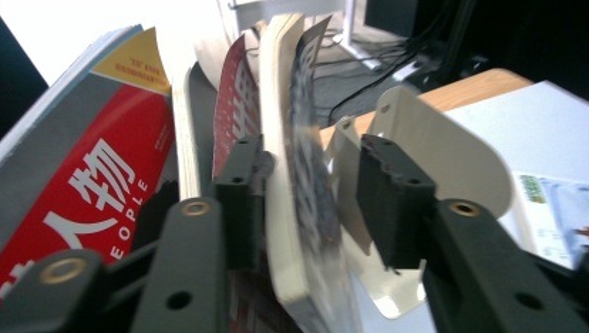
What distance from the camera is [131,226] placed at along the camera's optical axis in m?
0.144

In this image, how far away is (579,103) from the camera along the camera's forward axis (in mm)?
537

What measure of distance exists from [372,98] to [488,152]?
5.085 ft

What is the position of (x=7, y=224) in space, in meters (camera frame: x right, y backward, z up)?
(-0.091, -0.097, -0.018)

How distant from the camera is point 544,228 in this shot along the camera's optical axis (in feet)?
1.147

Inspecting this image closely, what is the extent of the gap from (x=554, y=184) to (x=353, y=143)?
11.79 inches

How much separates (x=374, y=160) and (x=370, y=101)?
1.683 metres

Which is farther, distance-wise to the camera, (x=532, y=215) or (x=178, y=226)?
(x=532, y=215)

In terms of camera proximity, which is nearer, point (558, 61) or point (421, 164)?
point (421, 164)

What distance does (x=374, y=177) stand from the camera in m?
0.092

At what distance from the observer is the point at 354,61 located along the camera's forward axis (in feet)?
6.583

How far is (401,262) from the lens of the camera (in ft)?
0.272

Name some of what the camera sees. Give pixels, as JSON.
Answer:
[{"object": "bookend", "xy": [424, 158]}, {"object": "dark cover", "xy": [305, 208]}]

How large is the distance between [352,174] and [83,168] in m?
0.228

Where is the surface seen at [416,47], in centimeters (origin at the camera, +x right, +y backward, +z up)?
(78.7, -198.6, 76.8)

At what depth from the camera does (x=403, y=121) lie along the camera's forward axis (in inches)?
12.09

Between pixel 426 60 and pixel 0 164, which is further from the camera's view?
pixel 426 60

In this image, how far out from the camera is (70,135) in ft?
0.407
